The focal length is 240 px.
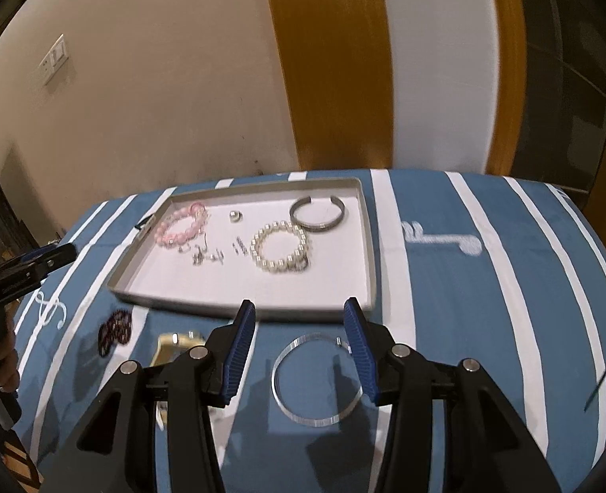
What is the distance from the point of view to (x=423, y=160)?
1.244 ft

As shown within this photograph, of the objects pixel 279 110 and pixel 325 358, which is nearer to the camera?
pixel 325 358

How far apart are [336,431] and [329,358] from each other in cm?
6.0

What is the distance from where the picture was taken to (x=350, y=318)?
0.355ft

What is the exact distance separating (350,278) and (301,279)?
47mm

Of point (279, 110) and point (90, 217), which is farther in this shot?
point (90, 217)

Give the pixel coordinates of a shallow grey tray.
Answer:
(366, 240)

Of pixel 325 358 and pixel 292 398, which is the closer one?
pixel 292 398

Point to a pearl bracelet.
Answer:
(280, 246)

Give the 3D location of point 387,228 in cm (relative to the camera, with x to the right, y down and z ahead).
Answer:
(9.8, -2.1, 27.2)

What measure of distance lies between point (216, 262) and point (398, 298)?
19.7 cm

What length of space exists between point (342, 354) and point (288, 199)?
223 millimetres

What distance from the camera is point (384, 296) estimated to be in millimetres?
210

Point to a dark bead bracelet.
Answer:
(116, 331)

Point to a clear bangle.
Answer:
[316, 379]

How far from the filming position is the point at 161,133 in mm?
405

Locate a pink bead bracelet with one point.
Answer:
[181,228]

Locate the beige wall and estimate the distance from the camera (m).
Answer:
(142,85), 0.323 m

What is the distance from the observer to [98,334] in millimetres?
203

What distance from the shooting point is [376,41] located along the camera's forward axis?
243 mm

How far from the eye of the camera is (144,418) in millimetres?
51

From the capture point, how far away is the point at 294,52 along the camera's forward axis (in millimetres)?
274

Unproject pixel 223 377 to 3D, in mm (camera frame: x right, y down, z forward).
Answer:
(-26, 43, 70)
